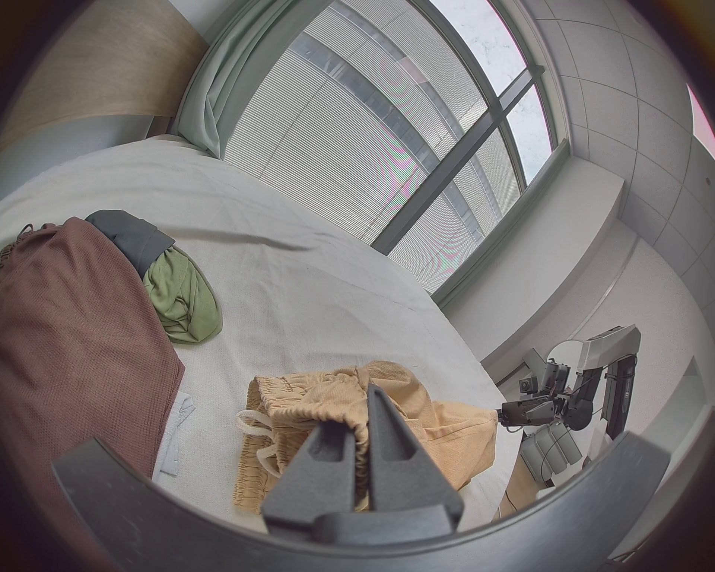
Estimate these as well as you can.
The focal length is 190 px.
| the surface at (476, 161) vs the surface at (333, 171) closest | surface at (333, 171) |
| Euclidean the surface at (383, 162)–the surface at (220, 184) (cm) | 100.7 |
| the surface at (302, 237) ↔ the surface at (369, 332) distance (cm) | 41.6 |
| closer to camera (the surface at (383, 162) vs the surface at (220, 184)) | surface at (220, 184) |
| distance the surface at (247, 206) to the surface at (476, 161) (cm) | 170.6 |
| nearest to cam (the surface at (369, 332)|the surface at (302, 237)) | surface at (369, 332) |
| camera depth of the surface at (247, 206) (cm) | 55.3 |
